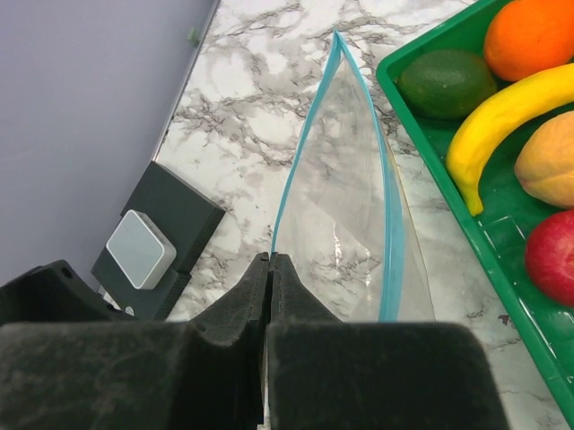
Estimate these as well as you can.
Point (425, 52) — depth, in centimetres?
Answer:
Maybe 34.6 cm.
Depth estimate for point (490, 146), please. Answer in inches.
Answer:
Around 11.5 in.
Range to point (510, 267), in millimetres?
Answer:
Estimated at 314 mm.
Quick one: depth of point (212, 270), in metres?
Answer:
Approximately 0.469 m.
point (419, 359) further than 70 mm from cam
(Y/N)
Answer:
N.
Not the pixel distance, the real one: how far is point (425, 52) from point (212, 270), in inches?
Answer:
I get 14.0 in.
